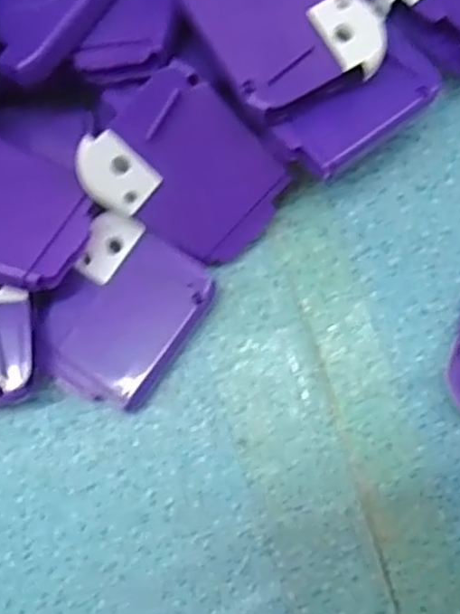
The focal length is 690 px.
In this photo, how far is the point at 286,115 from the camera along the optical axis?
22.9 centimetres

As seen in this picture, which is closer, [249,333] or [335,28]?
[335,28]

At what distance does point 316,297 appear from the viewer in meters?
0.250

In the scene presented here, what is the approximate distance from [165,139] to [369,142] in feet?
0.224

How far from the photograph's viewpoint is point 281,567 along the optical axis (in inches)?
9.11

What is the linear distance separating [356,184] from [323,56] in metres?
0.052

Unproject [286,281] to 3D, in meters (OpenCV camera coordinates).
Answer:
(0.021, -0.009, 0.251)

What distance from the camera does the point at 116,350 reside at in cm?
24.0

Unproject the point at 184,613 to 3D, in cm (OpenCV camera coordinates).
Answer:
(-1.5, 10.4, 23.1)

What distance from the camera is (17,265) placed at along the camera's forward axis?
0.739ft

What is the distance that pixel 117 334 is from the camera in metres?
0.242

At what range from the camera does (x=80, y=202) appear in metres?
0.241

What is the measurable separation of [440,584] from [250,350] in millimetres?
103

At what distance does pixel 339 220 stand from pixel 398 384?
2.54 inches

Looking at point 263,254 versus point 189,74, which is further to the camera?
point 263,254

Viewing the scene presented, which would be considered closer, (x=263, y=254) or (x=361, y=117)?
(x=361, y=117)

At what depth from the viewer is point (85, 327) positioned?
24.4 centimetres

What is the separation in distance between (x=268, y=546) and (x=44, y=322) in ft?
0.361

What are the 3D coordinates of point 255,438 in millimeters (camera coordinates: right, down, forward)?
(9, 46, 242)

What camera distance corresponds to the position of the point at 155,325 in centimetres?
24.0

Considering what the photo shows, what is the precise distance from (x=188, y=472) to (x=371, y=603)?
0.076 m
